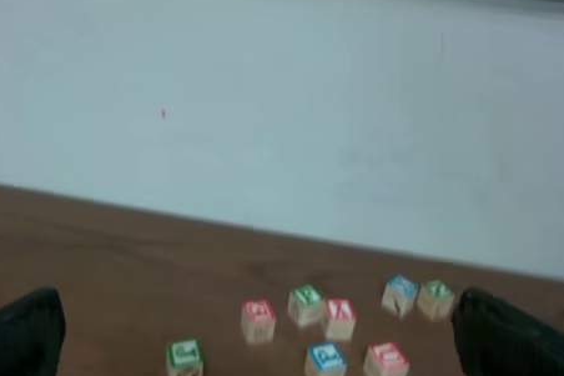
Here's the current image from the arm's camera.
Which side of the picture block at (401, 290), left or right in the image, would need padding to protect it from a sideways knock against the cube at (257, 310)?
left
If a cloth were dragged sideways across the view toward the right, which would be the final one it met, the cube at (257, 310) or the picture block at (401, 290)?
the picture block
